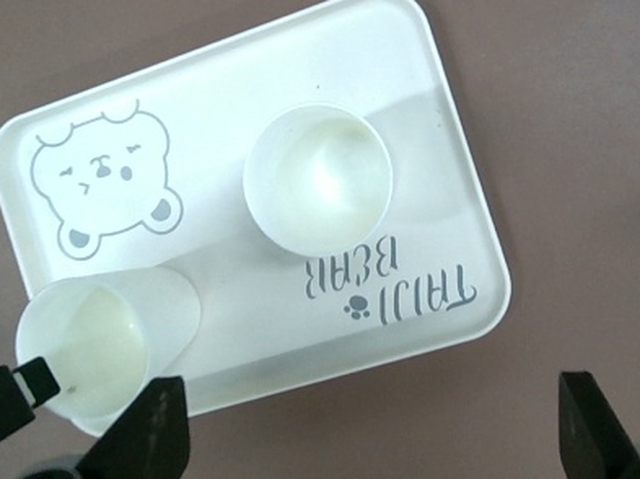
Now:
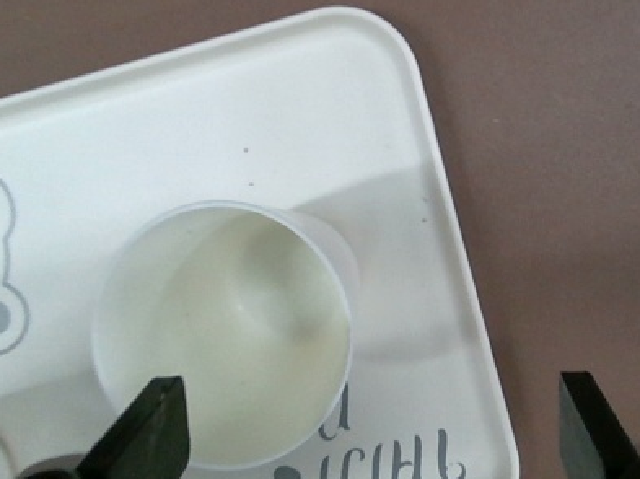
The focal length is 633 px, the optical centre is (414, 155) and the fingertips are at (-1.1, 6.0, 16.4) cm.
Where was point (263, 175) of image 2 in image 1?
[330, 102]
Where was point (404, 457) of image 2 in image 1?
[435, 284]
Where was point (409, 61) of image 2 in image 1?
[422, 18]
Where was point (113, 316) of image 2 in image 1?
[254, 176]
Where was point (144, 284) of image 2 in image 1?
[268, 160]
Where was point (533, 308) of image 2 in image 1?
[516, 182]
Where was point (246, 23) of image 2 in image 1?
[313, 2]
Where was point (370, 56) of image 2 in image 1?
[396, 17]
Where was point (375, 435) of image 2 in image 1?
[414, 271]
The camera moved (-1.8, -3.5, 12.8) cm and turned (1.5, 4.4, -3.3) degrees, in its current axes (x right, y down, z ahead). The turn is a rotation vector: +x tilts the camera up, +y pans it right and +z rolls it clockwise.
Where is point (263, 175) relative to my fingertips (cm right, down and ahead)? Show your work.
Match in image 1: (330, 102)
Lens distortion: small
Corrected for the turn = (330, 102) rotated by (-1.5, -4.4, 3.3) degrees = (283, 112)
Shift in y = 112 - 175 = -63 px
Pixels from centre = 112 - 155 = -43 px
Depth = (focal length × move down - pixels from centre × move ahead) / shift = (633 × (-3.5) - (-43) × 12.8) / (-63) = (-2215.5 - (-550.4)) / (-63) = -1665.1 / (-63) = 26.4 cm
Right of the camera = (x - centre x) × depth / focal length = (263 - 414) × 26.4 / 633 = -6.3 cm
Down from the camera = (y - centre y) × depth / focal length = (175 - 155) × 26.4 / 633 = 0.8 cm
From the fingertips = (right, down, depth) - fingertips = (-6.3, 0.8, 26.4) - (-1.1, 6.0, 16.4) = (-5.2, -5.2, 10.0) cm
Is that point where the fingertips would close? no
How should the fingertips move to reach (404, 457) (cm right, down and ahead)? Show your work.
Match in image 1: (435, 284)
Lens distortion: small
Corrected for the turn = (435, 284) rotated by (-1.5, -4.4, 3.3) degrees = (378, 301)
Shift in y = 301 - 457 = -156 px
Pixels from centre = 301 - 155 = 146 px
Depth = (focal length × move down - pixels from centre × move ahead) / shift = (633 × (-3.5) - 146 × 12.8) / (-156) = (-2215.5 - 1868.8) / (-156) = -4084.3 / (-156) = 26.2 cm
Right of the camera = (x - centre x) × depth / focal length = (404 - 414) × 26.2 / 633 = -0.4 cm
Down from the camera = (y - centre y) × depth / focal length = (457 - 155) × 26.2 / 633 = 12.5 cm
From the fingertips = (right, down, depth) - fingertips = (-0.4, 12.5, 26.2) - (-1.1, 6.0, 16.4) = (0.7, 6.5, 9.8) cm
Is that point where the fingertips would close? no
